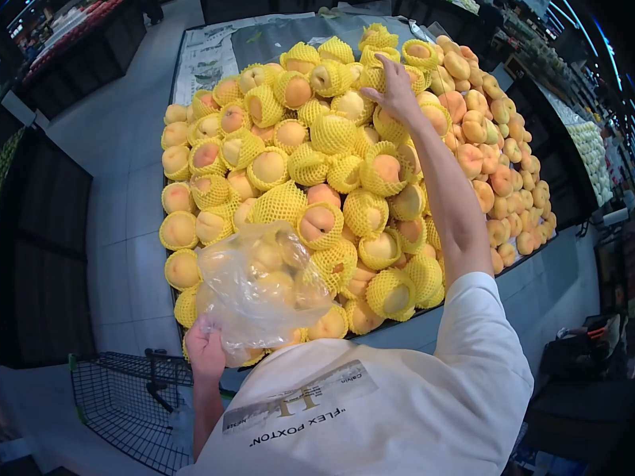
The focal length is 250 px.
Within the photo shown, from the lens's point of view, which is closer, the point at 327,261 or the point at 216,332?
the point at 216,332

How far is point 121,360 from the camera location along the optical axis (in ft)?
2.36

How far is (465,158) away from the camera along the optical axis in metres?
0.50

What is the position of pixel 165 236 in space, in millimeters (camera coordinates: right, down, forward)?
(-332, -6, 465)

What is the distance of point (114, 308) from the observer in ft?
3.81

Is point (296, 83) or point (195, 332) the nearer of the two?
point (195, 332)

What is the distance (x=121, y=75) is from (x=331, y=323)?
300.8cm

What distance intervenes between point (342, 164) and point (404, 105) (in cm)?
16.6

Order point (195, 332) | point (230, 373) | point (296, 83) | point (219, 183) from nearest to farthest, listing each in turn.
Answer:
point (195, 332) < point (296, 83) < point (219, 183) < point (230, 373)

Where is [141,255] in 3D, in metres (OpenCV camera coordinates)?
(-1.140, 0.107, 1.292)

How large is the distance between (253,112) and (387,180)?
0.32 meters

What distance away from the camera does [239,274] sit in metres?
0.26

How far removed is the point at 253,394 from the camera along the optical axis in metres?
0.29

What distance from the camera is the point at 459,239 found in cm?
30.5

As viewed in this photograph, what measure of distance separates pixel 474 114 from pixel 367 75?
32.5 cm

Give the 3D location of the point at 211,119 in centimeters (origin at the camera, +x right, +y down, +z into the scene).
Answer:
(-24.2, -28.4, 49.1)

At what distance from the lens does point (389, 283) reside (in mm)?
439

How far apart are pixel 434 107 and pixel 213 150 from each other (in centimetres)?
48.8

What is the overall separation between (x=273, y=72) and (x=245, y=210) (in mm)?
345

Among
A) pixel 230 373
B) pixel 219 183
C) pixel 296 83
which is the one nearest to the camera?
pixel 296 83

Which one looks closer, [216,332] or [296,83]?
[216,332]

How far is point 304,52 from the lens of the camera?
0.47 m

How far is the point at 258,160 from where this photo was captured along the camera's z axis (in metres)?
0.48
